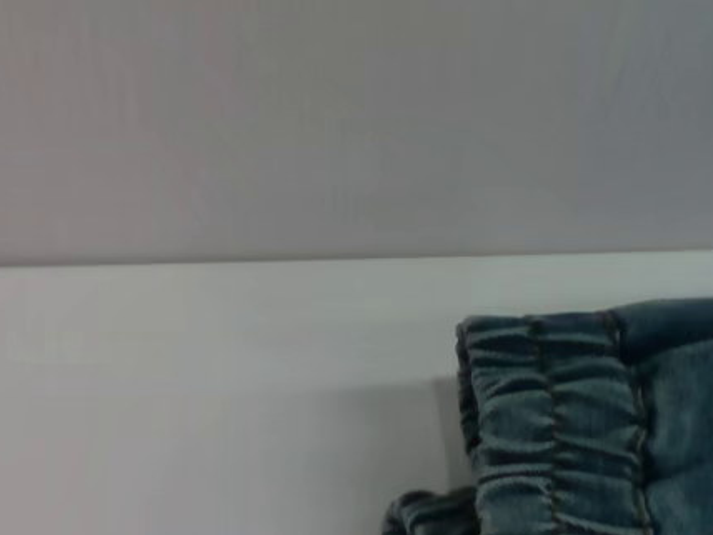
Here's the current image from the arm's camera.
Query: Estimate the distance between the camera and the spot at <325, 307>. Round it. Spell it out.
Result: thirty-five centimetres
Query: Please compare the spot at <520, 424> and the spot at <334, 382> and say which is nearer to the camera.
Result: the spot at <520, 424>
Query: Compute the depth of the spot at <132, 214> in camera coordinates. Round it. Spell it out.
Result: thirty-four centimetres
